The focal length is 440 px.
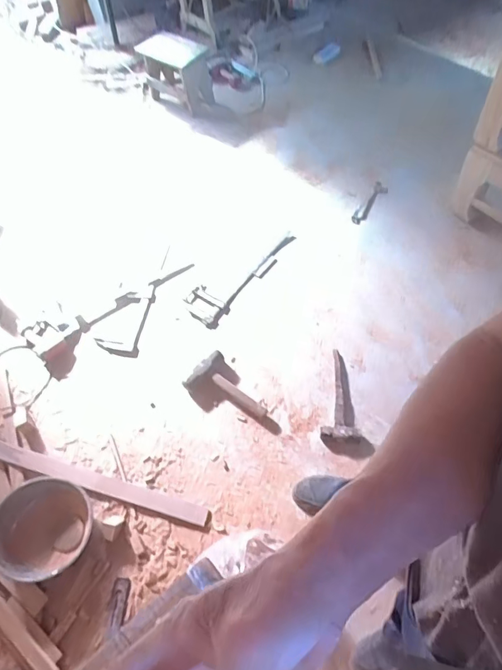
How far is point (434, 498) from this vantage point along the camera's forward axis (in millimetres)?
298

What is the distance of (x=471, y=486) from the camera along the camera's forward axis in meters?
0.299

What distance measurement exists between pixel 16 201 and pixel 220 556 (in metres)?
1.889

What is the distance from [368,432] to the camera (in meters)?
1.451

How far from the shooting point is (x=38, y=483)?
1353 millimetres

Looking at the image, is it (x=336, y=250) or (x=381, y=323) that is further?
(x=336, y=250)

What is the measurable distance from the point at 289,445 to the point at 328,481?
174 mm

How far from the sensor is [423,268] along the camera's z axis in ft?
5.863

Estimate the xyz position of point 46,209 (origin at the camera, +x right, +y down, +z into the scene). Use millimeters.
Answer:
(-1001, -614, 2165)

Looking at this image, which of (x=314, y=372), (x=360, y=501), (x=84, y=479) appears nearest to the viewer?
(x=360, y=501)

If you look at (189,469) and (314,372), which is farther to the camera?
(314,372)

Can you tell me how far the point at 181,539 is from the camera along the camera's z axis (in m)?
1.308

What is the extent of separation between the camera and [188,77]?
7.697ft

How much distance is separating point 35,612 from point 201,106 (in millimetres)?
2341

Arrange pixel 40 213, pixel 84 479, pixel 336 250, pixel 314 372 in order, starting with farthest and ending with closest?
pixel 40 213, pixel 336 250, pixel 314 372, pixel 84 479

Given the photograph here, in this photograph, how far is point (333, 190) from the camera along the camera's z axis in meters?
2.022

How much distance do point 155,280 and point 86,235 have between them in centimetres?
53.3

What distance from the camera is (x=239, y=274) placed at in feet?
5.856

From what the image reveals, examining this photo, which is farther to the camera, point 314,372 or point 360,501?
point 314,372

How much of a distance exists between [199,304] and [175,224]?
0.453 metres

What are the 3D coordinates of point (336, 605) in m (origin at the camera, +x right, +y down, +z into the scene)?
(0.048, 0.154, 0.252)

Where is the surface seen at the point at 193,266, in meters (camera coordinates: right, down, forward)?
(-0.239, -0.283, 1.838)

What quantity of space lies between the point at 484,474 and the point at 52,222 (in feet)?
7.476
